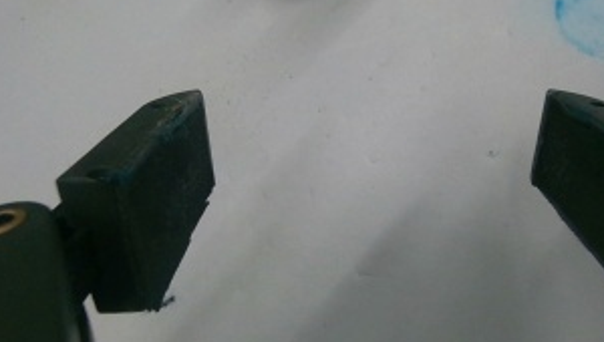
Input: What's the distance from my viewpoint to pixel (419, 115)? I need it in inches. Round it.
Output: 5 inches
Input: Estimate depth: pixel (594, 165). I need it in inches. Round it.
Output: 3 inches
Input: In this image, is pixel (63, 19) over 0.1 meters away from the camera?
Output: yes
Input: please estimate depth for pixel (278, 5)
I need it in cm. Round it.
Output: 20 centimeters
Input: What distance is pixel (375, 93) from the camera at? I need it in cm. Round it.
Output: 15 centimeters
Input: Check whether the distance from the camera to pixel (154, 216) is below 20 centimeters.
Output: yes
